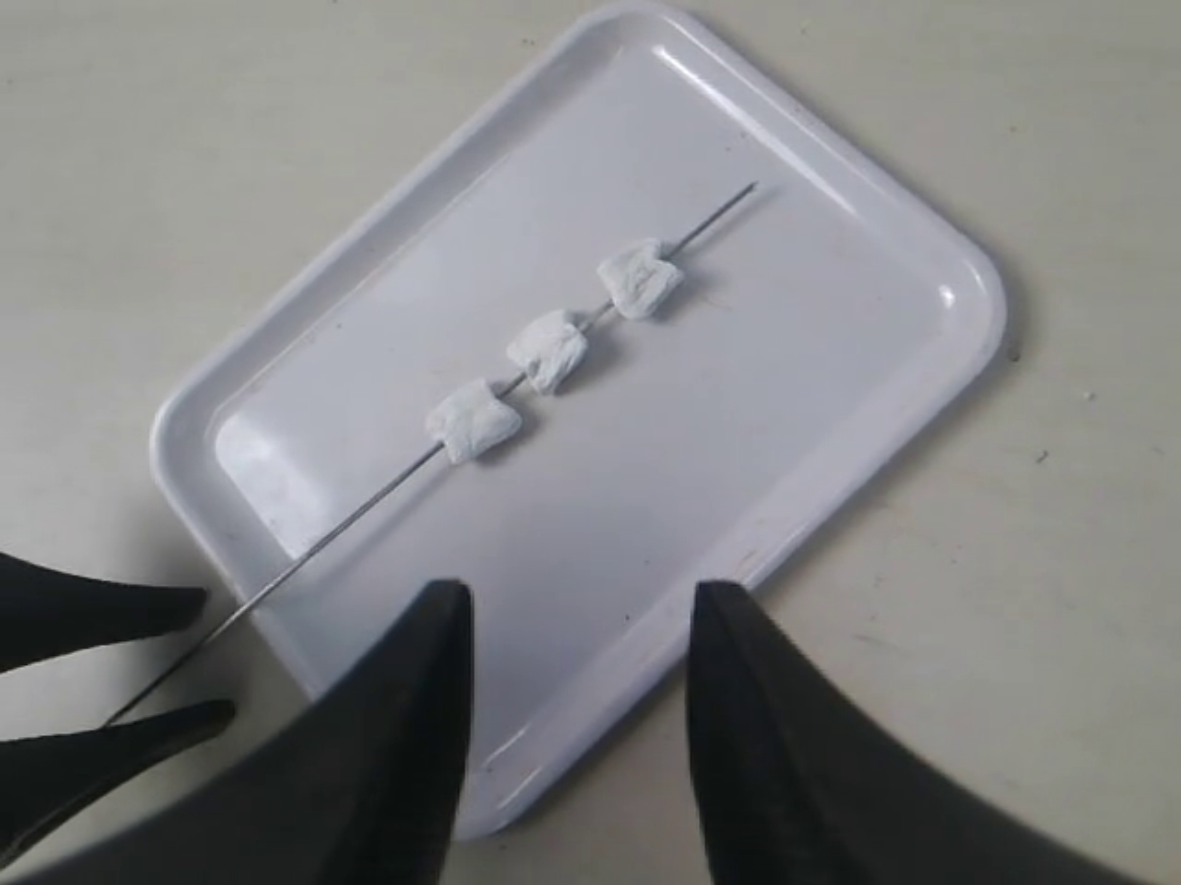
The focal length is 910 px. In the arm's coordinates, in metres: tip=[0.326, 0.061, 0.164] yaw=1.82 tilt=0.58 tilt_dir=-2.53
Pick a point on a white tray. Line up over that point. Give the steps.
White tray: at (835, 312)
Spot straight below the gripper: (699, 604)
Error right in the picture ≈ 0.045 m
Error up in the picture ≈ 0.098 m
Picture right, in the arm's axes = (cos(yaw), sin(yaw)) = (cos(1.82), sin(1.82)) = (-0.247, 0.969)
Picture up, in the arm's axes = (-sin(yaw), cos(yaw)) = (-0.969, -0.247)
Move = error right * picture right + error up * picture up = 0.045 * (-0.247, 0.969) + 0.098 * (-0.969, -0.247) = (-0.106, 0.019) m
New position = tip + move = (0.326, 0.061) + (-0.106, 0.019) = (0.220, 0.080) m
Length of the move = sqrt((-0.106)^2 + 0.019^2) = 0.108 m
Lined up to begin with (within 0.02 m)? 0.108 >= 0.02, so no
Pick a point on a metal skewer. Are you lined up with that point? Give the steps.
Metal skewer: at (596, 314)
Spot straight below the gripper: (699, 604)
Error right in the picture ≈ -0.037 m
Error up in the picture ≈ 0.101 m
Picture right, in the arm's axes = (cos(yaw), sin(yaw)) = (cos(1.82), sin(1.82)) = (-0.247, 0.969)
Picture up, in the arm's axes = (-sin(yaw), cos(yaw)) = (-0.969, -0.247)
Move = error right * picture right + error up * picture up = -0.037 * (-0.247, 0.969) + 0.101 * (-0.969, -0.247) = (-0.089, -0.061) m
New position = tip + move = (0.326, 0.061) + (-0.089, -0.061) = (0.237, 0.000) m
Length of the move = sqrt((-0.089)^2 + (-0.061)^2) = 0.108 m
Lined up (within 0.02 m)? 0.108 >= 0.02, so no
